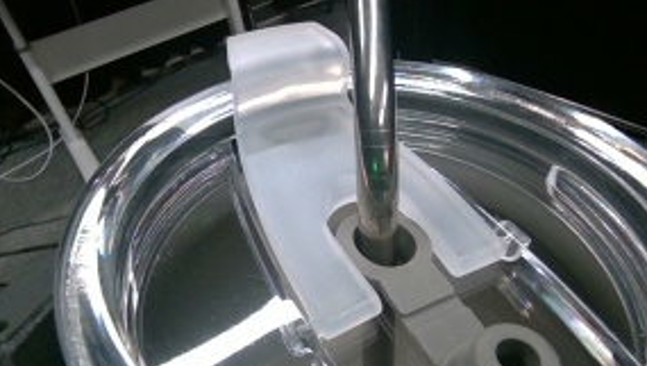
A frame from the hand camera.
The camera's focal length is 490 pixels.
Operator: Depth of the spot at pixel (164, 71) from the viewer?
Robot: approx. 227.5 centimetres
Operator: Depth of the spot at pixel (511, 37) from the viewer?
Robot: approx. 68.1 centimetres
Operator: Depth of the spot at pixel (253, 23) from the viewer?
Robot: approx. 220.3 centimetres
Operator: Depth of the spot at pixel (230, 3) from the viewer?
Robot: approx. 202.0 centimetres
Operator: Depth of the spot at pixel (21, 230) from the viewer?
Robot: approx. 153.4 centimetres
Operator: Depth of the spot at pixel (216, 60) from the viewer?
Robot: approx. 230.5 centimetres
